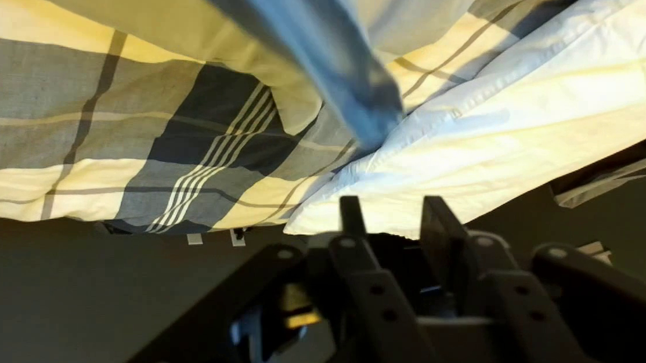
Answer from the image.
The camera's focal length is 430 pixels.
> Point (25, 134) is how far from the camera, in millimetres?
355
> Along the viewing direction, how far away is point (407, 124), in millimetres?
523
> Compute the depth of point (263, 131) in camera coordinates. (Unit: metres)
0.471
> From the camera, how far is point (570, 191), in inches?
66.6
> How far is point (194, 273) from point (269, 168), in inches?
59.6
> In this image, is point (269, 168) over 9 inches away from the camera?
yep
